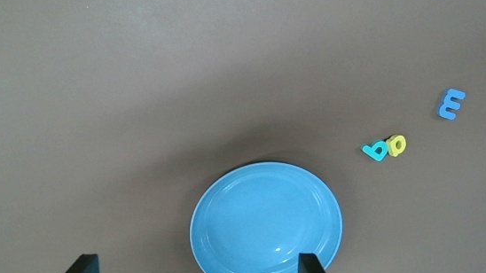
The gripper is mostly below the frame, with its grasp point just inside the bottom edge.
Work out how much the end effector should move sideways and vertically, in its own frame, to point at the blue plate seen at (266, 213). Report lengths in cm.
7.0 cm right / 7.1 cm down

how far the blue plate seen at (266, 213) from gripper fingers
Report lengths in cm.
30.4 cm

